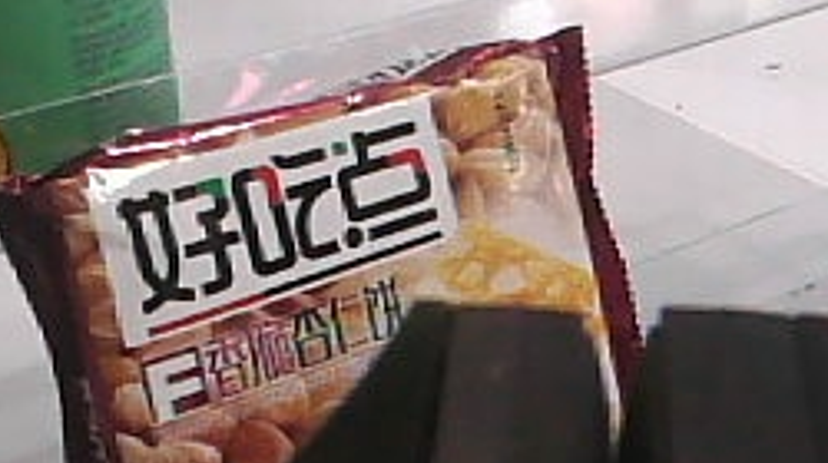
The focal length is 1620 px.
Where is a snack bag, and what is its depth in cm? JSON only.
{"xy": [216, 276], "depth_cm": 34.1}
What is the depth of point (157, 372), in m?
0.334
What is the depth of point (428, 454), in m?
0.093
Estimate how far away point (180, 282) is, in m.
0.337
